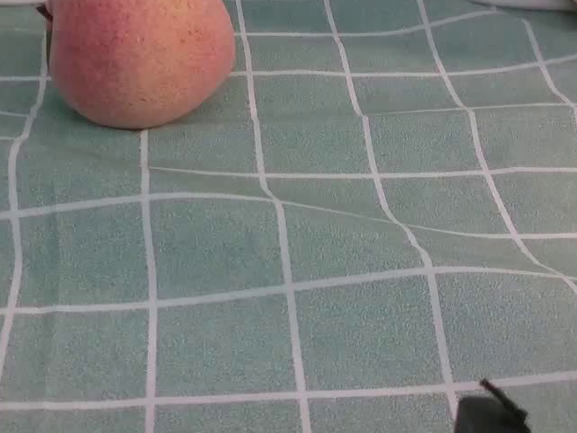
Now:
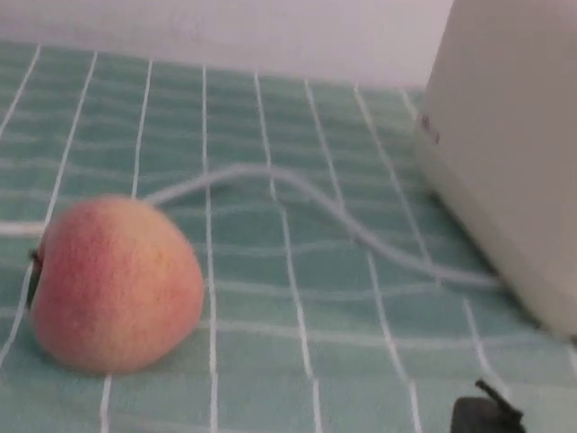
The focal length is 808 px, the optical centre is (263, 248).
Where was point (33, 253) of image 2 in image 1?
[41, 7]
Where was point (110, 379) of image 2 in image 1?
[147, 133]
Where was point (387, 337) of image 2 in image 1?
[440, 68]
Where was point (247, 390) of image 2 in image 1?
[292, 132]
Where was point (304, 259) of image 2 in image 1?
out of view
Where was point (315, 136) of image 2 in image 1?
out of view
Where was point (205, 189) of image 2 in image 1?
out of view
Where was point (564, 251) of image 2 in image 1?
out of view
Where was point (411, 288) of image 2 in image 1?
[464, 17]
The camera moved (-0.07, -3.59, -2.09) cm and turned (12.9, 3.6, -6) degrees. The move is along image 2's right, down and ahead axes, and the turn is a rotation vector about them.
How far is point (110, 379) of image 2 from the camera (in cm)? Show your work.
Match in image 1: (147, 133)
Lens distortion: small
Without the rotation = (147, 133) rotated by (-12.9, -3.6, 6) degrees = (99, 301)
Shift in y = 301 - 379 = -78 px
Pixels from centre = 301 - 248 = 53 px
Depth = (focal length × move down - pixels from centre × move ahead) / shift = (808 × (-3.59) - 53 × (-2.09)) / (-78) = (-2900.72 - (-110.77)) / (-78) = -2789.95 / (-78) = 35.8 cm
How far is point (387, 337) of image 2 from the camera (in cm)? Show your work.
Match in image 1: (440, 68)
Lens distortion: small
Without the rotation = (440, 68) rotated by (-12.9, -3.6, 6) degrees = (392, 270)
Shift in y = 270 - 337 = -67 px
Pixels from centre = 270 - 248 = 22 px
Depth = (focal length × move down - pixels from centre × move ahead) / shift = (808 × (-3.59) - 22 × (-2.09)) / (-67) = (-2900.72 - (-45.98)) / (-67) = -2854.74 / (-67) = 42.6 cm
